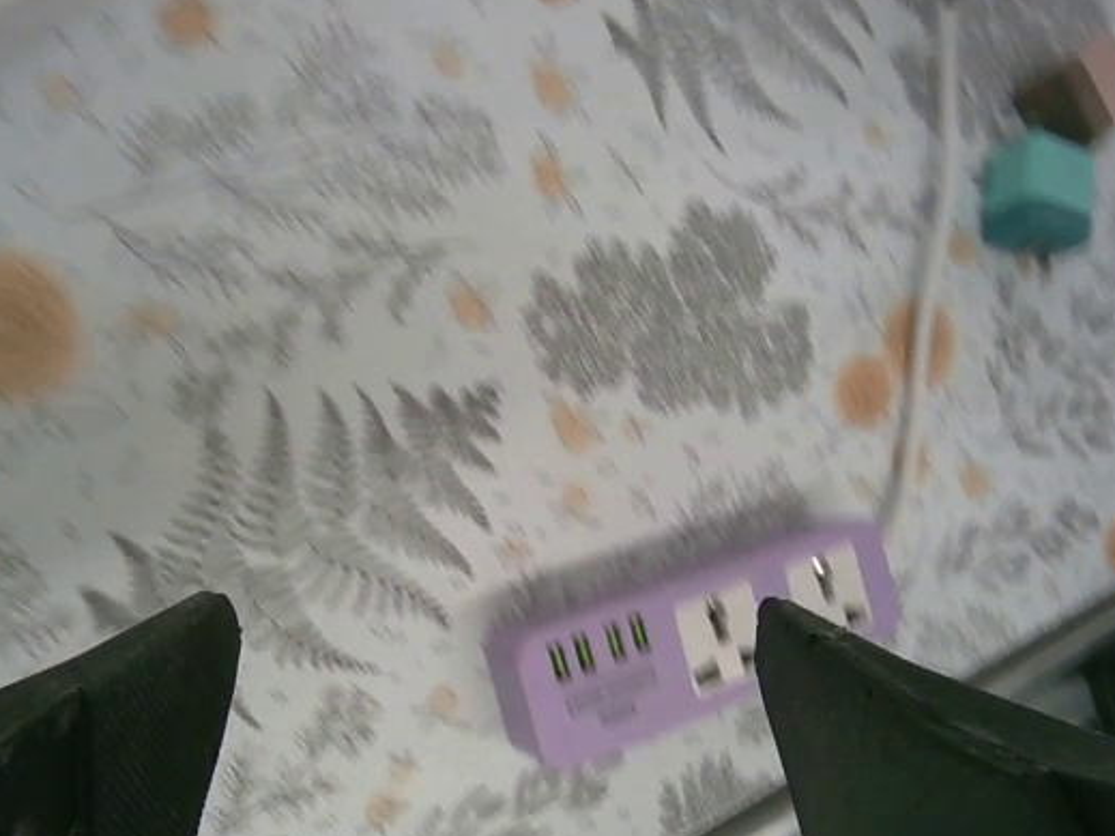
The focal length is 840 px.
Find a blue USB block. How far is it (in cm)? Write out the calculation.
Pixel: (1040, 177)
Edge pixels: (1032, 253), (1046, 133)
Span in pixels = sqrt((1046 - 1032)^2 + (253 - 133)^2) = 121 px
True span ≈ 5.2 cm
Distance = focal length * true span / span in pixels = 840 * 5.2 / 121 = 36.1 cm
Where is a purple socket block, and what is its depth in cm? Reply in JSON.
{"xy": [639, 697], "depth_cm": 29.0}
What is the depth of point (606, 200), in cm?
32.8
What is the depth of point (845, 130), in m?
0.37
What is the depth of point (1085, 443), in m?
0.41
